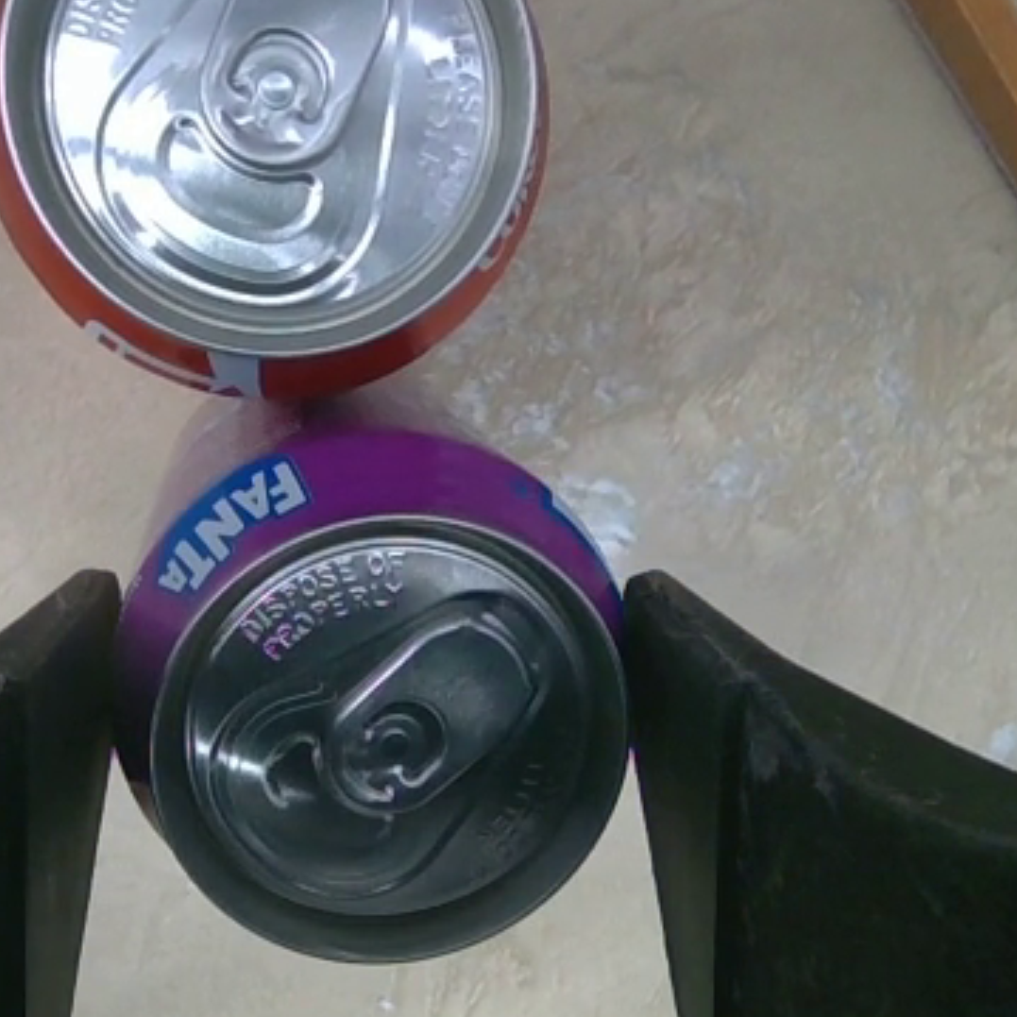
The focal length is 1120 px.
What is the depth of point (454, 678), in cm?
11.9
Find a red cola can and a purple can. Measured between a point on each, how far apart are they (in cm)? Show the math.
Red cola can: pixel (259, 75), depth ≈ 11.0 cm
Purple can: pixel (372, 689), depth ≈ 11.7 cm
Difference in the image plane ≈ 6.3 cm
Depth difference = 11.7 - 11.0 = 0.7 cm
Straight-line distance = √(difference in the image plane² + depth difference²) = √(6.3² + 0.7²) = 6.3 cm
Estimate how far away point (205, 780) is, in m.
0.12
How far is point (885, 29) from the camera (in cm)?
23.6
